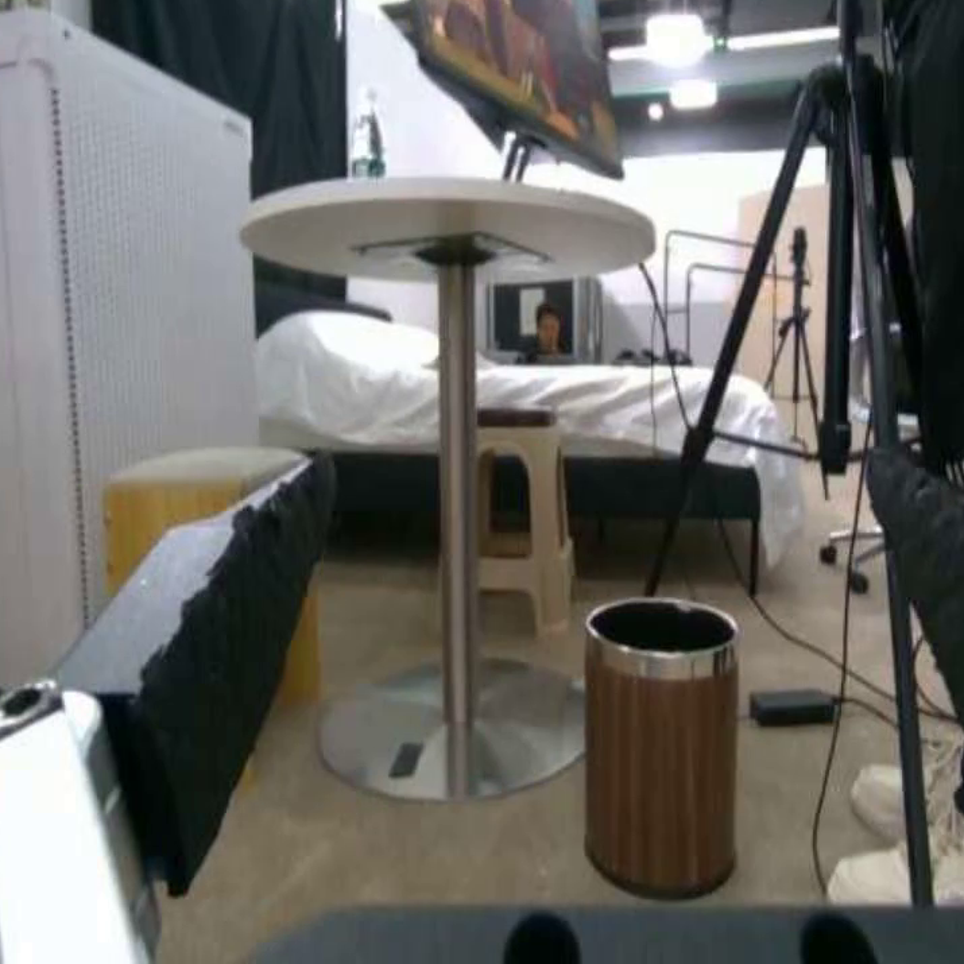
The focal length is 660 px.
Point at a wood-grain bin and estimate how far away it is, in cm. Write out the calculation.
Location: (658, 740)
Opposite edges: (585, 748), (736, 748)
Size in pixels = 736 - 585 = 151 px
True size: about 19.8 cm
Depth = focal length * true size / size in pixels = 660 * 19.8 / 151 = 86.5 cm
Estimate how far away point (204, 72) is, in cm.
229.7
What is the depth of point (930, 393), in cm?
71.1
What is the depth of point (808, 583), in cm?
206.2
